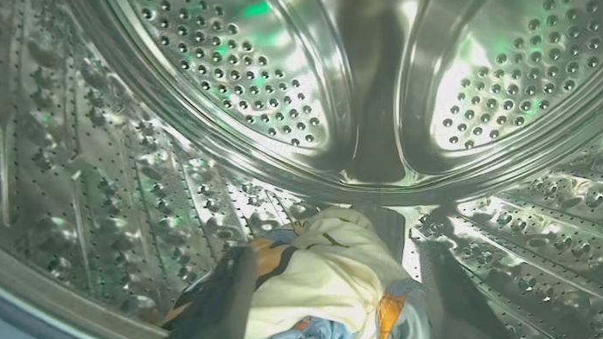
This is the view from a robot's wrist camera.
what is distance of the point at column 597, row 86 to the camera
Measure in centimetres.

31.2 centimetres

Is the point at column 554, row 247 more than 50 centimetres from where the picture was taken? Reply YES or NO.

NO

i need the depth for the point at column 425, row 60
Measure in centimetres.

35.8 centimetres

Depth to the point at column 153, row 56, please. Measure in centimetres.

38.5 centimetres

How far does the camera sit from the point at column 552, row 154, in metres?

0.342 metres

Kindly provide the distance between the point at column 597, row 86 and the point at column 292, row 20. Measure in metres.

0.257 metres

